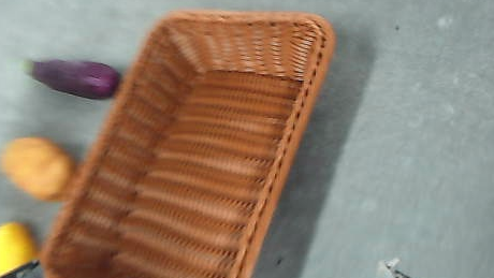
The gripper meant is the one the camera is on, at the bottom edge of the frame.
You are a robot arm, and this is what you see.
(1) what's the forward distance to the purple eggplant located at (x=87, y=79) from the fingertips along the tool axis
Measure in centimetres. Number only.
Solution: 42.0
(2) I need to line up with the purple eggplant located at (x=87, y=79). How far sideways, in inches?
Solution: left by 5.7
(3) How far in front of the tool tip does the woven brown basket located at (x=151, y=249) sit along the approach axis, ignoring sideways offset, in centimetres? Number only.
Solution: 28.0
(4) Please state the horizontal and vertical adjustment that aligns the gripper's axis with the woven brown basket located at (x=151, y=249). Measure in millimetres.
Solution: left by 63; down by 149
